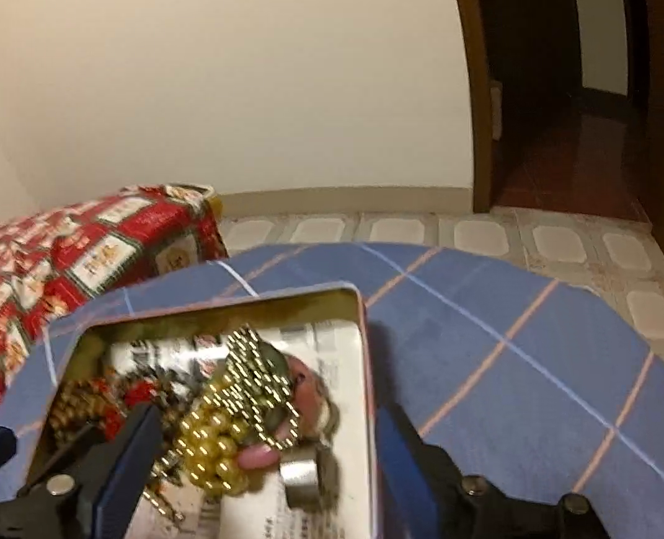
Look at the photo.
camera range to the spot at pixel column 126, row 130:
4.5ft
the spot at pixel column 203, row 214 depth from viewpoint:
1.8ft
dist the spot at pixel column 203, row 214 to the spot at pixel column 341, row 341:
1.2ft
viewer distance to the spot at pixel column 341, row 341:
0.8ft
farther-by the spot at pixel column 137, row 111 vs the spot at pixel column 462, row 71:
0.9ft
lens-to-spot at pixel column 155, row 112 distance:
4.3ft
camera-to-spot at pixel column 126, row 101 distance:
4.2ft
